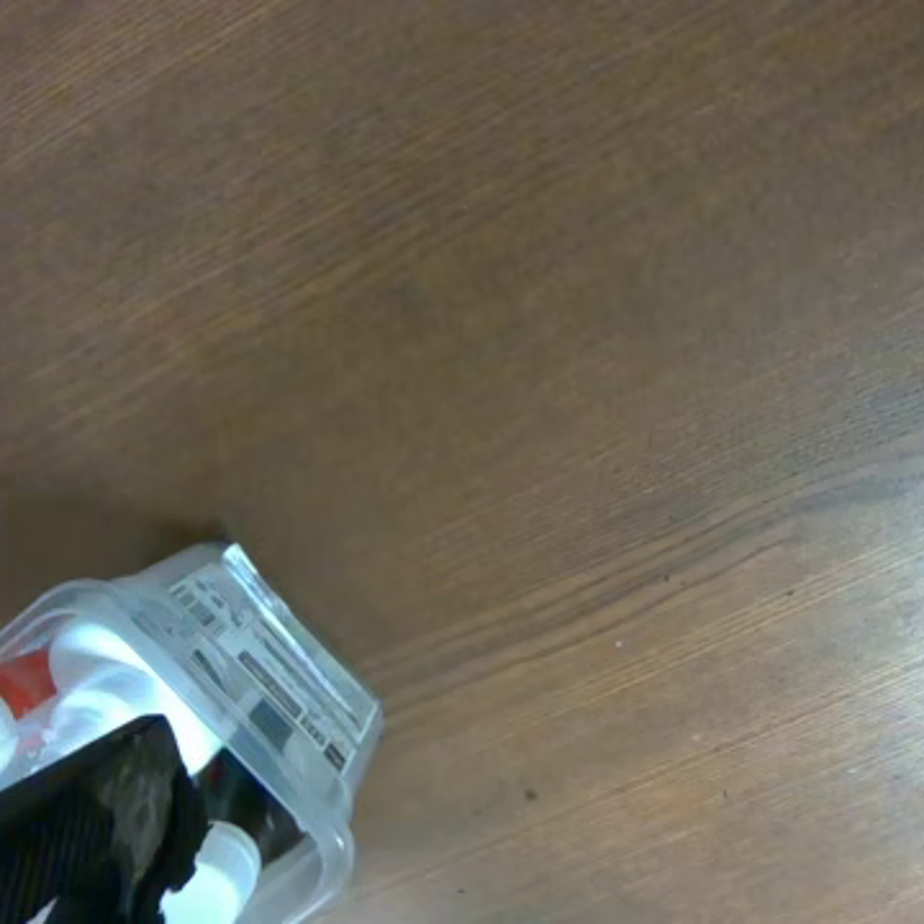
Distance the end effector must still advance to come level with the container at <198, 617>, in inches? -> Approximately 6.5 inches
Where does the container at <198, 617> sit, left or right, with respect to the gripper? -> Left
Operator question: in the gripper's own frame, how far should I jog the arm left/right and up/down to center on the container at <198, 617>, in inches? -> 5.3 inches left / 3.9 inches down
